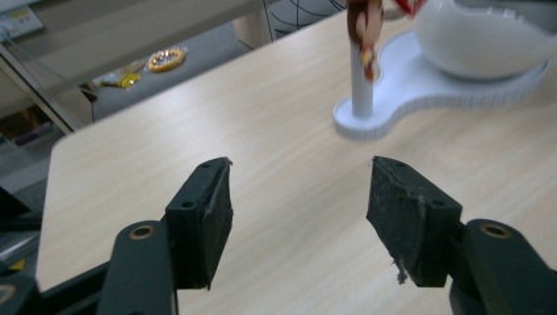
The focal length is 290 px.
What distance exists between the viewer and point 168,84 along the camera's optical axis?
2.029 meters

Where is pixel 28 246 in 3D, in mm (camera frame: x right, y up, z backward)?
(-935, -330, -1057)

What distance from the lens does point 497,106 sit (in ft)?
0.874

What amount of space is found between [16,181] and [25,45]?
0.794m

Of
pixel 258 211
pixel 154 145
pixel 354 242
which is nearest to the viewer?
pixel 354 242

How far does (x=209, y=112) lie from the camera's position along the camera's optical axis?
1.133 ft

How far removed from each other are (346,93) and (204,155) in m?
0.169

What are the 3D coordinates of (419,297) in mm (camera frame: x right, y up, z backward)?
(85, -85, -172)

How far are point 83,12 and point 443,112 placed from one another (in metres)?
1.419

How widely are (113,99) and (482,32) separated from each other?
2292 millimetres

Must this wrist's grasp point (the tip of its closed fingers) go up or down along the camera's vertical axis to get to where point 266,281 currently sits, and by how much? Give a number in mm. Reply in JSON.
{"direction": "down", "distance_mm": 77}

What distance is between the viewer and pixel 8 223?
1.056 meters

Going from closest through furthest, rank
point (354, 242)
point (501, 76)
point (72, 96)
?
point (354, 242) → point (501, 76) → point (72, 96)

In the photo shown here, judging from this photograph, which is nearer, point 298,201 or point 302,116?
point 298,201

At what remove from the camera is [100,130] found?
0.366 metres

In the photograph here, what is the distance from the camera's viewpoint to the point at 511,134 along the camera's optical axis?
24.4 centimetres

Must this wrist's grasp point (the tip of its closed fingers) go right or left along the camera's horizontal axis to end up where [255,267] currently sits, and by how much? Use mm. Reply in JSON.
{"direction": "left", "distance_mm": 26}

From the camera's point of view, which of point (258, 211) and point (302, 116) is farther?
point (302, 116)

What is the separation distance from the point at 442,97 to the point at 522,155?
8.1 cm

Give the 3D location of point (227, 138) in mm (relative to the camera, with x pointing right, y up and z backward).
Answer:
(-54, 21, -305)

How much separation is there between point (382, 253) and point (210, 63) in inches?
84.55

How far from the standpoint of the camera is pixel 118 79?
7.208ft

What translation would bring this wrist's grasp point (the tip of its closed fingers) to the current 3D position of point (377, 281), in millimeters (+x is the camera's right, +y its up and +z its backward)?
(54, -72, -69)

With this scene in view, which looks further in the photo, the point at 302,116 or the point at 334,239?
the point at 302,116

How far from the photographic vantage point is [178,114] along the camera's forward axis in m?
0.355

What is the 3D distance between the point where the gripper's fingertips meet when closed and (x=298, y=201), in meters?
0.125

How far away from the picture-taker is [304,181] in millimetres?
248
